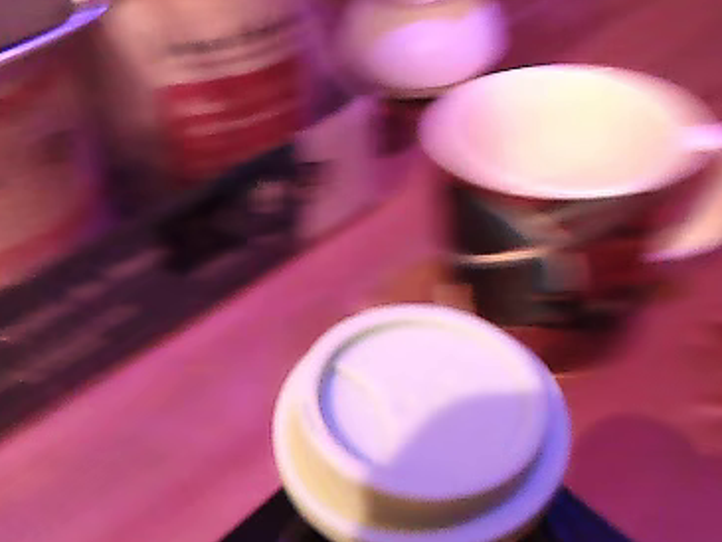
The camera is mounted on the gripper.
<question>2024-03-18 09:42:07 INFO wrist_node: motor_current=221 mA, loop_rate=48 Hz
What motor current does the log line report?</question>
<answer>221 mA</answer>
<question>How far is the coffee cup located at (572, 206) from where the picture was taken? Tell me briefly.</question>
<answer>About 256 millimetres.</answer>
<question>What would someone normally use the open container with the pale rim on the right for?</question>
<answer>It looks like a cup, which is normally used for holding a drink.</answer>
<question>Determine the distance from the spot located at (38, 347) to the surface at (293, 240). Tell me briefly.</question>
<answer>Roughly 110 millimetres in a straight line.</answer>
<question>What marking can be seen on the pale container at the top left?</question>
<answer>A red band with blurry light lines</answer>
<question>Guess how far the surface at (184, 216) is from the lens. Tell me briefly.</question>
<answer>Depth: 307 millimetres.</answer>
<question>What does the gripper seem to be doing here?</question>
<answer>It seems to be handling or reaching for the round white-lidded object at the bottom of the view.</answer>
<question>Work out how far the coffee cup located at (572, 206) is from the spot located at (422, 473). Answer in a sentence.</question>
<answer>I get 172 millimetres.</answer>
